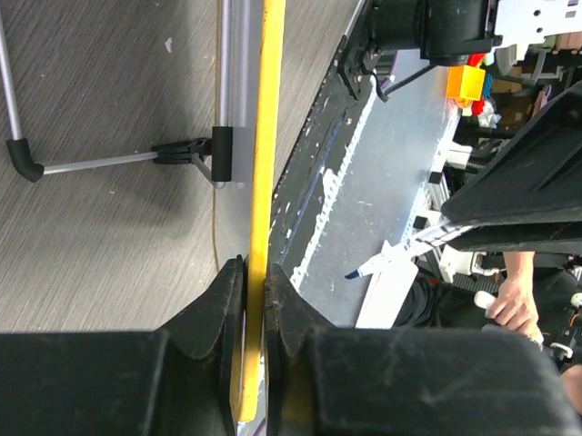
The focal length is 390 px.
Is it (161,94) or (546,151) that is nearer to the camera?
(546,151)

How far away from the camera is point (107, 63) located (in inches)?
9.74

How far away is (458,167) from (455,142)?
27.2cm

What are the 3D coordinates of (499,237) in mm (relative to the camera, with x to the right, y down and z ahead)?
(98, 9, 194)

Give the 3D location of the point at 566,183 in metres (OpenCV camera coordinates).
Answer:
(0.118, -0.015, 0.179)

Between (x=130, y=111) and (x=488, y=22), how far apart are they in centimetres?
39.3

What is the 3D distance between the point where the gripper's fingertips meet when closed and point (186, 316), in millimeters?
62

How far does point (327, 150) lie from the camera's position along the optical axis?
51.1 centimetres

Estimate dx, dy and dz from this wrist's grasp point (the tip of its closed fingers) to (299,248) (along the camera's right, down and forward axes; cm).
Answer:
(2.6, 2.0, 35.2)

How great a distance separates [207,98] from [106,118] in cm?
9.5

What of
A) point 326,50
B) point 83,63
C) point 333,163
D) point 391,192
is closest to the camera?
point 83,63

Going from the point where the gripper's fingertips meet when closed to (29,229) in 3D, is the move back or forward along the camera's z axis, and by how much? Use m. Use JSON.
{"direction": "forward", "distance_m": 0.078}

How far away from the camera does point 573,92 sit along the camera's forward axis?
0.618ft

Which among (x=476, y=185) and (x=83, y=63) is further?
(x=83, y=63)

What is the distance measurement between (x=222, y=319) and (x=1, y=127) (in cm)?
20.0

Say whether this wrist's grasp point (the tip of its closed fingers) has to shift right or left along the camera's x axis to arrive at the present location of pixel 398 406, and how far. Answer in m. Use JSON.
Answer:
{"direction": "right", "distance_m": 0.024}

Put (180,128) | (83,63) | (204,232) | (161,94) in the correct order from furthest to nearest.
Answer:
(204,232) → (180,128) → (161,94) → (83,63)

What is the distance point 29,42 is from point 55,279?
5.73 inches

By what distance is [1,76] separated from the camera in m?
0.199

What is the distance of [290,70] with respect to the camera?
1.358ft

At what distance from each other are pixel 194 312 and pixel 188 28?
270mm

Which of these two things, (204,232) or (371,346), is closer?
(371,346)

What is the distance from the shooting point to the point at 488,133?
3345 mm

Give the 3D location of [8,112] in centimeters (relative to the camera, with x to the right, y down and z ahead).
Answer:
(-15.7, -5.9, 20.5)

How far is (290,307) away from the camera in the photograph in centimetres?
9.5

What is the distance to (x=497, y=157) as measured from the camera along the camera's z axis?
0.644 feet

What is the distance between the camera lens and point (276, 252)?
46.3 cm
